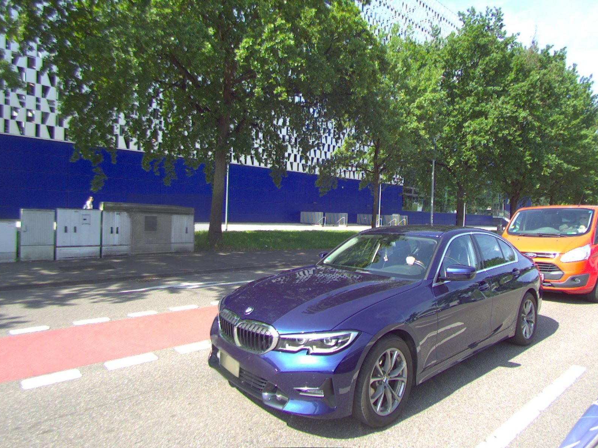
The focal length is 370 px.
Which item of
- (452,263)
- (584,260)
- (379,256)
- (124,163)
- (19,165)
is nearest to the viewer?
(452,263)

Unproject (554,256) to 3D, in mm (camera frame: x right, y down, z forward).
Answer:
(4973, 602, 7118)

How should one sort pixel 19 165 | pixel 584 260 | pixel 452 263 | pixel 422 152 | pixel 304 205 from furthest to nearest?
pixel 304 205 → pixel 19 165 → pixel 422 152 → pixel 584 260 → pixel 452 263

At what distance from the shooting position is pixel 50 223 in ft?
35.4

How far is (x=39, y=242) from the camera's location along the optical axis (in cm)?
1065

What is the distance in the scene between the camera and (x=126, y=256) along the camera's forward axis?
39.4 ft

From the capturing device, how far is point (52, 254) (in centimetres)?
1097

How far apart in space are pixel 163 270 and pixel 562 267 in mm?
9150

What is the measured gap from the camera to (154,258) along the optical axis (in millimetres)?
12031

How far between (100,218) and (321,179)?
13384 mm

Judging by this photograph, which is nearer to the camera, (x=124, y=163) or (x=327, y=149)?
(x=124, y=163)

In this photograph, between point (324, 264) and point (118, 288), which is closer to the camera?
point (324, 264)

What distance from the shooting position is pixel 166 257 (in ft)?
40.5

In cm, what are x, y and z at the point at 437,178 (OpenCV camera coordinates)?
(1007, -319, 2671)

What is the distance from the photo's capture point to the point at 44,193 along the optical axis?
22.9 meters

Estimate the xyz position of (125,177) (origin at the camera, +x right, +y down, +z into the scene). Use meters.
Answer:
(-11.89, -3.06, 25.64)

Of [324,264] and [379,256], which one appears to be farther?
[379,256]

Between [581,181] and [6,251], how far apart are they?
139ft

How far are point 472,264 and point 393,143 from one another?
16.5m

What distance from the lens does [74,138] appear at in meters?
15.1

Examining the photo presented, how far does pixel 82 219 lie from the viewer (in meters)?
11.3

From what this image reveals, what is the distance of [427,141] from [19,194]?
23.2 meters

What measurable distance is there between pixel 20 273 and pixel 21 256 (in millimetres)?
1805
